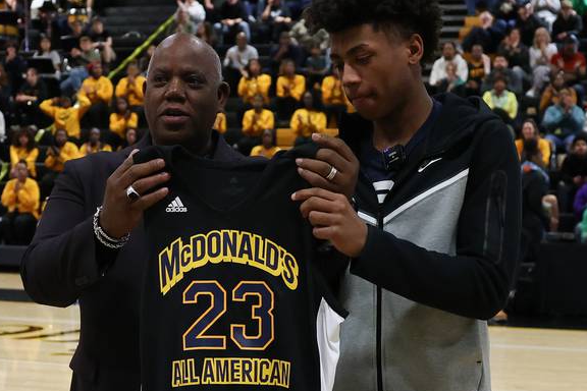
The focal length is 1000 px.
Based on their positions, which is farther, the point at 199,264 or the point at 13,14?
the point at 13,14

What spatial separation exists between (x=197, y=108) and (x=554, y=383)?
5531mm

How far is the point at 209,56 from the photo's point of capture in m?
2.34

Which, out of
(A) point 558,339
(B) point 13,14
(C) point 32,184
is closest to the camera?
(A) point 558,339

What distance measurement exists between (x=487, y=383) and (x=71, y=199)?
100cm

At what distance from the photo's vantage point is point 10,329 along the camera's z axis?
30.8 feet

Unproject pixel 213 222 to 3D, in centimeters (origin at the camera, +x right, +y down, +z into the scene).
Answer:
(-17, 6, 215)

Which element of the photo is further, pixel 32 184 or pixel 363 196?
pixel 32 184

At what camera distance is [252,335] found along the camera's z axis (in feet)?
6.84

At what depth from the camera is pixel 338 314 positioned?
2027mm

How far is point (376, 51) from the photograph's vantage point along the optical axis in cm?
202

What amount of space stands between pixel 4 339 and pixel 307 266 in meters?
7.27

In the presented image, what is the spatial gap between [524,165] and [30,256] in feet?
31.9

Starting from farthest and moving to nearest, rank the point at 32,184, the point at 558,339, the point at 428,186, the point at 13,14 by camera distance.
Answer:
the point at 13,14, the point at 32,184, the point at 558,339, the point at 428,186

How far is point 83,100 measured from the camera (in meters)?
16.6

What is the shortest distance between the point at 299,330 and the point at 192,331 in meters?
0.22

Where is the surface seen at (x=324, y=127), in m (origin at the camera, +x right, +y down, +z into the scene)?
(0.44, -0.96, 14.28)

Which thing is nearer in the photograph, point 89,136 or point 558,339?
point 558,339

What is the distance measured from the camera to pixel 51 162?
15.0m

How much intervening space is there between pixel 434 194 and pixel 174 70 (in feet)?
2.21

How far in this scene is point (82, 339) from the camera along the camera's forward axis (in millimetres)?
2286

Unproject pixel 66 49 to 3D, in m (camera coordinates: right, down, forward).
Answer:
(-4.42, -2.85, 19.76)

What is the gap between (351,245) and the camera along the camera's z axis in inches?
73.8
